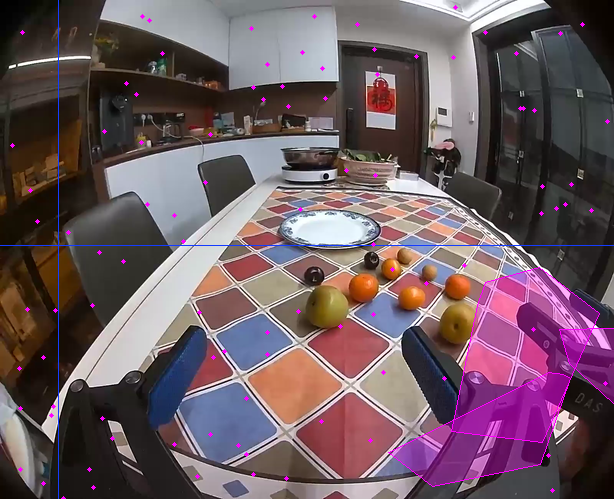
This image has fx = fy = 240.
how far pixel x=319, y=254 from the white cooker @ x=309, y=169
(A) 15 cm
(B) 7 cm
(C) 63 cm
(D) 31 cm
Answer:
C
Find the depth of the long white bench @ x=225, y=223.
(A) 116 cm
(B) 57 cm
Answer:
B
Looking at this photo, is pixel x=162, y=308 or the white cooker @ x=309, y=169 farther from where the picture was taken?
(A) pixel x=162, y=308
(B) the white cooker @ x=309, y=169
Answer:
B
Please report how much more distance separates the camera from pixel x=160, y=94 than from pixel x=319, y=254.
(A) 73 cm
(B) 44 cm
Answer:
A
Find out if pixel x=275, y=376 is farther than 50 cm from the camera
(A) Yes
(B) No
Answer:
B
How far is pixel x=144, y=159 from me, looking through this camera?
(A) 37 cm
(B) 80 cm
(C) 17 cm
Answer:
B
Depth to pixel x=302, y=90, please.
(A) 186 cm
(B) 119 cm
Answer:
A
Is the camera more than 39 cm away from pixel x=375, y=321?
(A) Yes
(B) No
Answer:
B
